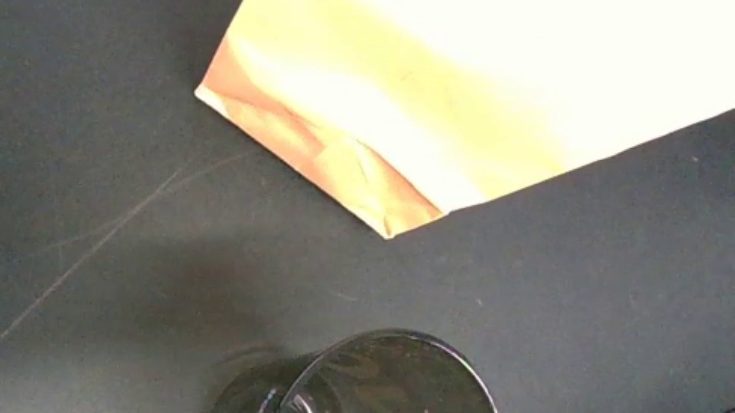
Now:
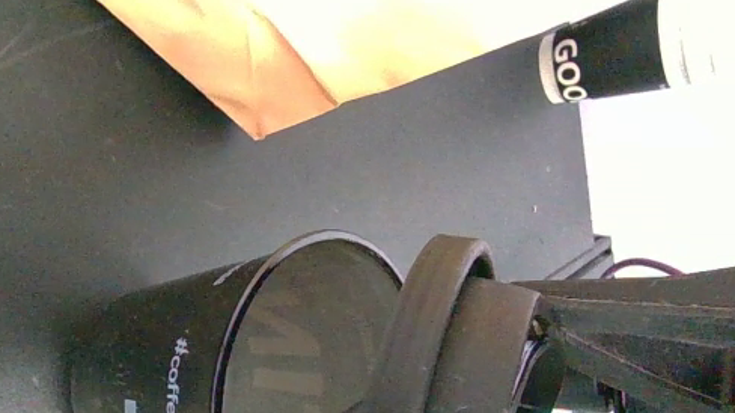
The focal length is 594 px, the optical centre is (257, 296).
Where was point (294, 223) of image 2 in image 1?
[428, 314]
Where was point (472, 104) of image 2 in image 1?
[670, 190]
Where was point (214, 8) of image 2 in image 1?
[329, 139]
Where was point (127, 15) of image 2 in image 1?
[270, 144]
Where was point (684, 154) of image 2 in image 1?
out of view
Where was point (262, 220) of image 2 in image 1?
[393, 311]
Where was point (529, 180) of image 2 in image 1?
out of view
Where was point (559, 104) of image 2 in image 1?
out of view
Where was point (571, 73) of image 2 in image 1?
out of view
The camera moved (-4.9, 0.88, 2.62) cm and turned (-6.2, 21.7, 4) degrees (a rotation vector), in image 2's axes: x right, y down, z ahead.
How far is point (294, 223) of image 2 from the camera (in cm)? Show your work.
Match in image 1: (428, 314)
Lens distortion: small
Without the rotation = (428, 314) rotated by (6.2, -21.7, -4) degrees = (197, 246)
Shift in x = 197 - 294 = -97 px
Pixels from centre = 197 - 257 = -60 px
Depth = (focal length * move right - pixels from centre * move ahead) / shift = (594 * (-4.9) - (-60) * 2.62) / (-97) = (-2910.6 - (-157.2)) / (-97) = -2753.4 / (-97) = 28.4 cm
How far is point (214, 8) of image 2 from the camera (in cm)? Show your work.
Match in image 1: (329, 139)
Lens distortion: small
Without the rotation = (329, 139) rotated by (6.2, -21.7, -4) degrees = (84, 64)
Shift in x = 84 - 214 = -130 px
Pixels from centre = 84 - 257 = -173 px
Depth = (focal length * move right - pixels from centre * move ahead) / shift = (594 * (-4.9) - (-173) * 2.62) / (-130) = (-2910.6 - (-453.26)) / (-130) = -2457.34 / (-130) = 18.9 cm
